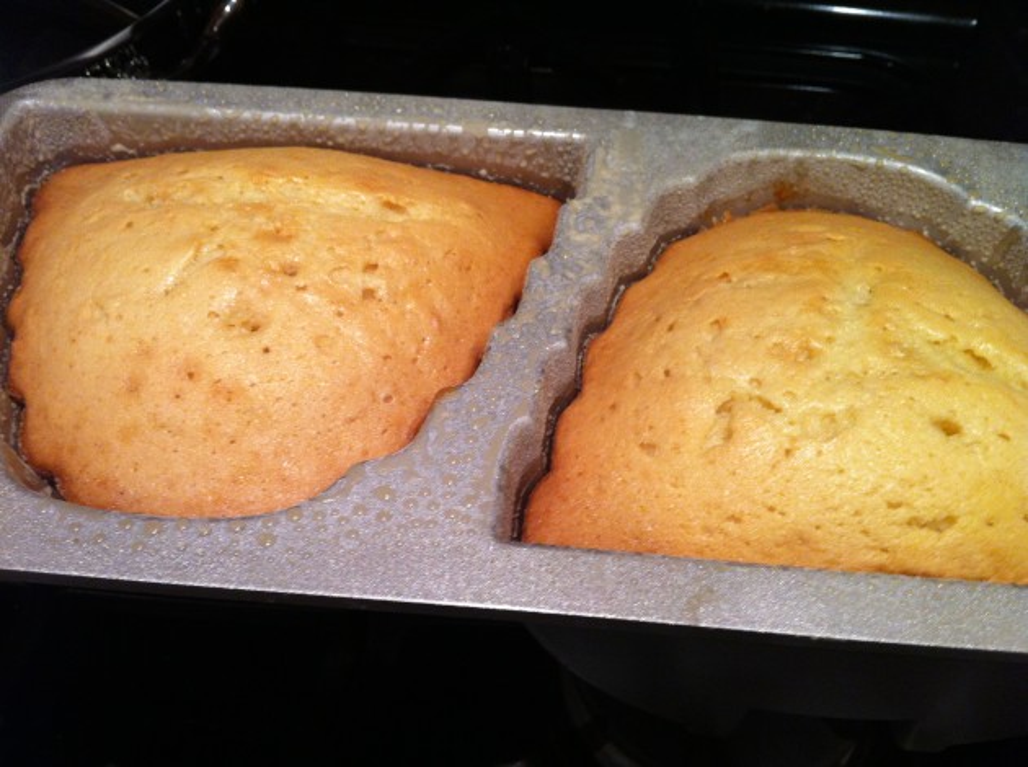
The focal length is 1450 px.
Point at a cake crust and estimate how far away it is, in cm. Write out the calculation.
Position in the image: (253, 319)
Endpoints: (13, 387), (552, 230)
Apparent size = √((552 − 13)² + (387 − 230)²) = 561 px
Physical size ≈ 16.0 cm
Distance = focal length × physical size / apparent size = 1450 × 16.0 / 561 = 41.4 cm
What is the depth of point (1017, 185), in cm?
43.8
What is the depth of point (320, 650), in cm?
43.2
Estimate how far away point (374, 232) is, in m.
0.43
